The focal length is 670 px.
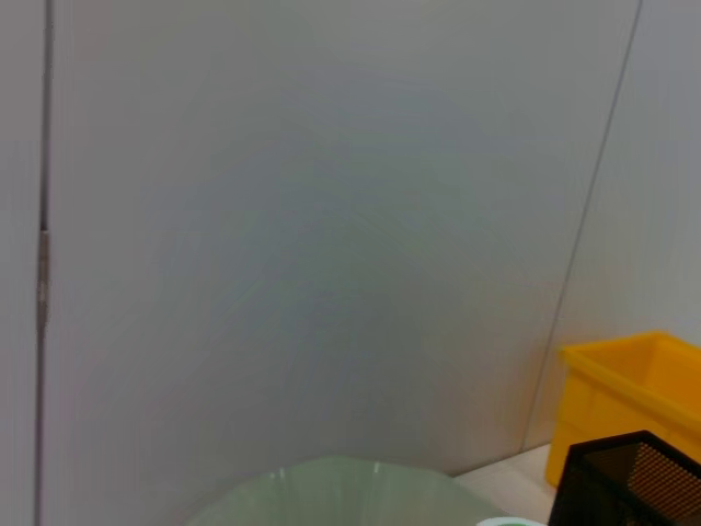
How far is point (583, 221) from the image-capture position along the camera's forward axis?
20.86 inches

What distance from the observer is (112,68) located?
29.4cm

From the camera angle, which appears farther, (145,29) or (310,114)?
(310,114)

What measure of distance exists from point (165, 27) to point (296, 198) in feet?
0.362

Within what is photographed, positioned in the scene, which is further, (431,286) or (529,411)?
(529,411)

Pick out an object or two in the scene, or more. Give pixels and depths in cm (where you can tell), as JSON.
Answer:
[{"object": "pen holder", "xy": [635, 482]}, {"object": "trash can", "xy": [635, 388], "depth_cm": 46.6}]

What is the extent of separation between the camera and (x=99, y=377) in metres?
0.337

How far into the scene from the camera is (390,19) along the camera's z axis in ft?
1.198

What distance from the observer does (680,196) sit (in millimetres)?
624

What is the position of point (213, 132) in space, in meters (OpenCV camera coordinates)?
(-0.064, -0.066, 0.330)

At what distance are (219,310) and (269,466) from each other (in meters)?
0.119

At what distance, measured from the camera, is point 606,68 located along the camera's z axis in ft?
1.585

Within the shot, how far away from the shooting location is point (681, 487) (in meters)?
0.404

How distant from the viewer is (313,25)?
0.341 metres

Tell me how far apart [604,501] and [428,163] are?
0.217 meters

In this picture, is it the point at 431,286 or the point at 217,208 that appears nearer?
the point at 217,208

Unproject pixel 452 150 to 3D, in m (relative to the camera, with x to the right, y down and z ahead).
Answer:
(0.069, -0.072, 0.419)

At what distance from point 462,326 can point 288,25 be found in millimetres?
247
